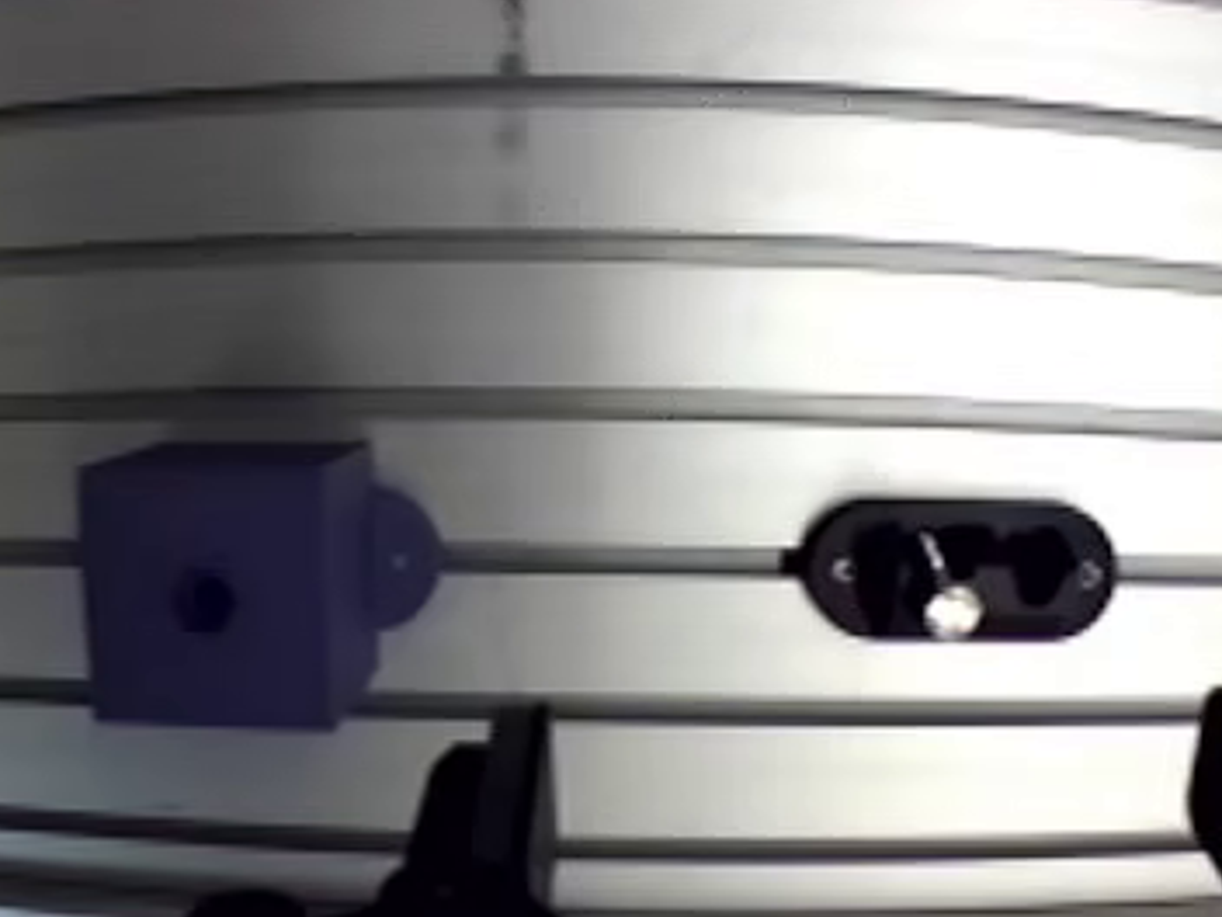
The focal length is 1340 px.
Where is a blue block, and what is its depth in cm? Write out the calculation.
Location: (251, 557)
Edge pixels: (260, 446), (260, 727)
Apparent size = 727 − 446 = 281 px
Physical size ≈ 7.9 cm
Distance from the camera = focal length × physical size ÷ apparent size = 1340 × 7.9 ÷ 281 = 37.7 cm
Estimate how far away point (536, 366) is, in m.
0.415
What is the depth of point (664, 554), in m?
0.436
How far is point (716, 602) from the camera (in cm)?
43.2
